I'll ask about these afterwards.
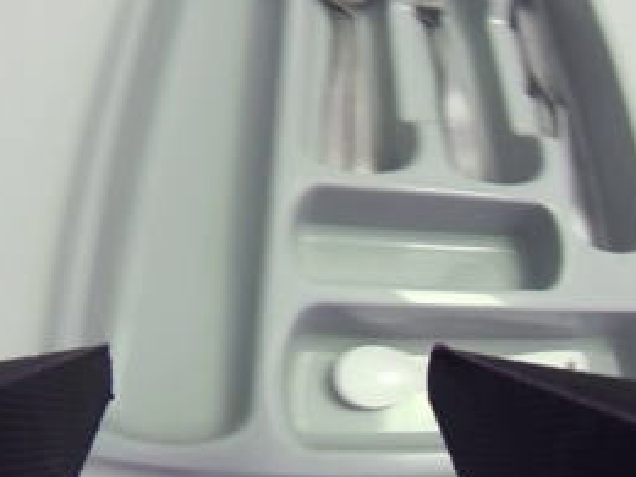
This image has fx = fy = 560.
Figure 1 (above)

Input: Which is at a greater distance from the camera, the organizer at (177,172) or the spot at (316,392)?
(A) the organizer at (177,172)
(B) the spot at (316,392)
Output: (A)
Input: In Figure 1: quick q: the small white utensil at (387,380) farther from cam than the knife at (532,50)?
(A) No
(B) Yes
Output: (A)
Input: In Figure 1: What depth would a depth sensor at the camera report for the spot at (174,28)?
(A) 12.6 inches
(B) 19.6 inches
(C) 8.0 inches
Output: (A)
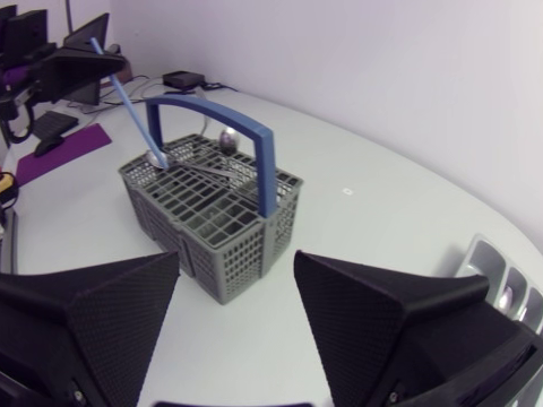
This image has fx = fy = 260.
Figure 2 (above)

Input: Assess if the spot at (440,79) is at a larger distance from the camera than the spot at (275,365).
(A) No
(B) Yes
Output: (B)
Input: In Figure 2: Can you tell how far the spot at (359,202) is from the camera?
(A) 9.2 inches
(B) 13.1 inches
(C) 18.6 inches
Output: (C)
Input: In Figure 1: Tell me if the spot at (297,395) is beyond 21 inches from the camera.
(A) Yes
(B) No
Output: (B)
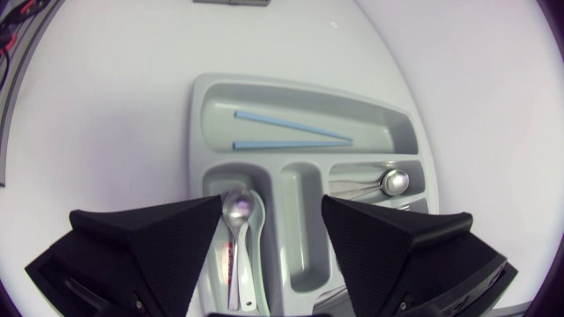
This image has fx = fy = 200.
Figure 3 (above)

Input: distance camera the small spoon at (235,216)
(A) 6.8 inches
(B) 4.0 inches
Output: (A)
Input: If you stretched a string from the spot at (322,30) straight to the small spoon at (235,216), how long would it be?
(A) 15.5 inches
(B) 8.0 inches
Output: (A)
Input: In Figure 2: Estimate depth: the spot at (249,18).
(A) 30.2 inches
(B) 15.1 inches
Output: (A)
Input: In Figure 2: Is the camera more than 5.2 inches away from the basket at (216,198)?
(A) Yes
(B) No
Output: (A)
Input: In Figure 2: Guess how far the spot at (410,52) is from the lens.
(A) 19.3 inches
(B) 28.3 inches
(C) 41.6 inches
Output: (A)
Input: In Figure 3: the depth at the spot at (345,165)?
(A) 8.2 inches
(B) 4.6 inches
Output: (A)
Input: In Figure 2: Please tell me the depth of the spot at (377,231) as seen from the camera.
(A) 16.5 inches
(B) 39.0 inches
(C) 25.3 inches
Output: (A)
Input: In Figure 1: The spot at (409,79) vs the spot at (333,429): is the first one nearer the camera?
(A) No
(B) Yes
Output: (A)
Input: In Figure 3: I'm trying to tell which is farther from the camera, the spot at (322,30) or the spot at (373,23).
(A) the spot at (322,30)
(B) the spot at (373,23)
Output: (B)
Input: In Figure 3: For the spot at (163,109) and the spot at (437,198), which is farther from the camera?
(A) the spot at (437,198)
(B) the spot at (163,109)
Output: (A)
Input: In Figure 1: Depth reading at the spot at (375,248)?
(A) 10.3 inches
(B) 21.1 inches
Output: (A)
